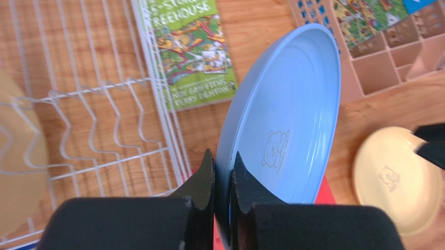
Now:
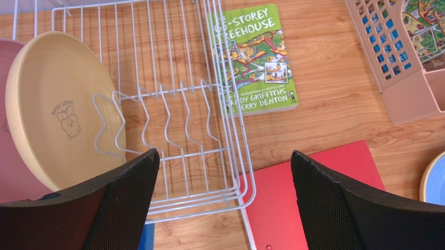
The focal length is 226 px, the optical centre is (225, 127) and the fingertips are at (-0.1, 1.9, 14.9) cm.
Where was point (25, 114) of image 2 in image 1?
out of view
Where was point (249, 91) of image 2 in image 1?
[187, 83]
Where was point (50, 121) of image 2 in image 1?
out of view
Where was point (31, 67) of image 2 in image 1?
out of view
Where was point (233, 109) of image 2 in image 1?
[172, 104]
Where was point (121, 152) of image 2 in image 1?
[38, 169]
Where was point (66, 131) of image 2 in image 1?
out of view
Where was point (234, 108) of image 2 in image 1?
[172, 103]
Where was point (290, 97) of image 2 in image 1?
[230, 88]
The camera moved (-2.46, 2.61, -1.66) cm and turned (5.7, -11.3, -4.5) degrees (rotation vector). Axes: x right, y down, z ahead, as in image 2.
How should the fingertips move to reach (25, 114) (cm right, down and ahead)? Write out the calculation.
In image 1: out of view, so can't triangulate
Estimated depth ≈ 19.4 cm
Right of the camera ≈ -17.4 cm
Down from the camera ≈ -1.1 cm
Offset = (right, down, depth) - fingertips = (-17.4, -1.1, 19.4) - (-0.1, 1.9, 14.9) = (-17.3, -3.0, 4.5) cm
Between the fingers? no
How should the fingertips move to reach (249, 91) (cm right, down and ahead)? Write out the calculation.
In image 1: (187, 83)
Lens distortion: small
Without the rotation = (187, 83) rotated by (-5.7, 11.3, 4.5) degrees = (235, 105)
Parallax in x = 235 - 249 = -14 px
Pixels from centre = 235 - 225 = 10 px
Depth = (focal length · move right - pixels from centre · move ahead) / parallax = (226 · (-2.46) - 10 · (-1.66)) / (-14) = (-555.96 - (-16.6)) / (-14) = -539.36 / (-14) = 38.5 cm
Right of the camera = (x - centre x) · depth / focal length = (249 - 225) · 38.5 / 226 = 4.1 cm
Down from the camera = (y - centre y) · depth / focal length = (91 - 127) · 38.5 / 226 = -6.1 cm
Offset = (right, down, depth) - fingertips = (4.1, -6.1, 38.5) - (-0.1, 1.9, 14.9) = (4.2, -8.0, 23.6) cm
Between the fingers? no
